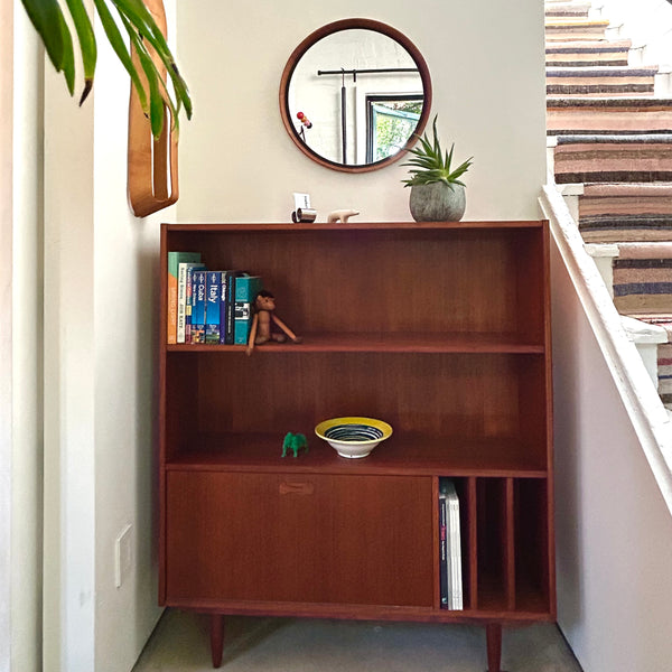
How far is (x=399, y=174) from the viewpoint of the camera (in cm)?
204

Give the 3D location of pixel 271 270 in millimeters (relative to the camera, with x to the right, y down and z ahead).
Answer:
(-213, -216, 2045)

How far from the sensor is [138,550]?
5.77 ft

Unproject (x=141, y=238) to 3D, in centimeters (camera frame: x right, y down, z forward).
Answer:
(-56, -28, 179)

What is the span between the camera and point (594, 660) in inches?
63.1

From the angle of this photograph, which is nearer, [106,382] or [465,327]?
[106,382]

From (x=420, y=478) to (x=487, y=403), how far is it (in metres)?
0.46

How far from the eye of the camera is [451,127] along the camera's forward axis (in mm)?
2020

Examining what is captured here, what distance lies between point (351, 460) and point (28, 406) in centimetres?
84

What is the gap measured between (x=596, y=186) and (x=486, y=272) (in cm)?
49

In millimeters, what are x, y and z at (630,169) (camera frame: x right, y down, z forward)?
(1038, -587, 2186)

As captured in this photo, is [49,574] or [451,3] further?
[451,3]

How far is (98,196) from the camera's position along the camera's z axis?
148cm

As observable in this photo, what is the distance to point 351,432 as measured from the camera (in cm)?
185

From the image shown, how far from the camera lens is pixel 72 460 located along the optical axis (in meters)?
1.48

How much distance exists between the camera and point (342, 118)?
6.65ft

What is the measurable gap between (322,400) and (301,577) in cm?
57

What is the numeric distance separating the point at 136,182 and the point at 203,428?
0.84m

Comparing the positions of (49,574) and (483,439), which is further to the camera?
(483,439)

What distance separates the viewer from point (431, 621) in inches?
65.7

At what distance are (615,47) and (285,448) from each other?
2.47m
